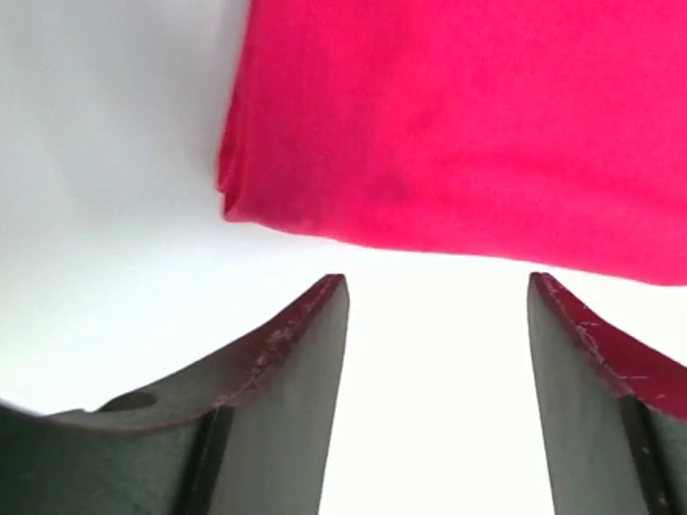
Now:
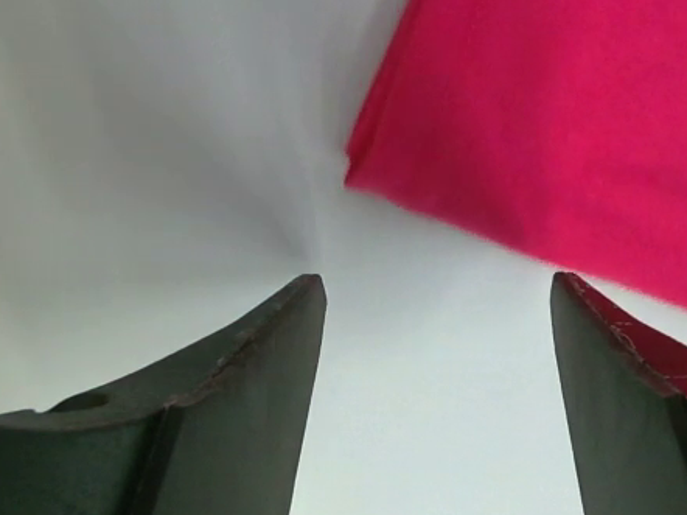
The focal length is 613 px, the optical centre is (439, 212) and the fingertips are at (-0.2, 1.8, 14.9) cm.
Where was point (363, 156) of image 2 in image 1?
[236, 190]
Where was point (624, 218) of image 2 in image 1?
[488, 199]
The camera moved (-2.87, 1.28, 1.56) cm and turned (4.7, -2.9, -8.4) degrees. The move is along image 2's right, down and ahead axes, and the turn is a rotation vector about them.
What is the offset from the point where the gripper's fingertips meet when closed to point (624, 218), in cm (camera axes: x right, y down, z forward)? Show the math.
Same point in image 1: (488, 199)
Lens distortion: small
With the camera's turn undone = (488, 199) rotated by (-4.7, 2.9, 8.4) degrees = (517, 259)
Parallax in x = 517 - 624 = -107 px
Pixels from centre = 517 - 439 = 78 px
Depth = (focal length * move right - pixels from centre * move ahead) / parallax = (613 * (-2.87) - 78 * 1.56) / (-107) = (-1759.31 - 121.68) / (-107) = -1880.99 / (-107) = 17.6 cm
Right of the camera = (x - centre x) * depth / focal length = (624 - 439) * 17.6 / 613 = 5.3 cm
Down from the camera = (y - centre y) * depth / focal length = (218 - 212) * 17.6 / 613 = 0.2 cm
Offset = (right, down, depth) - fingertips = (5.3, 0.2, 17.6) - (-0.2, 1.8, 14.9) = (5.5, -1.6, 2.7) cm
Between the fingers? no
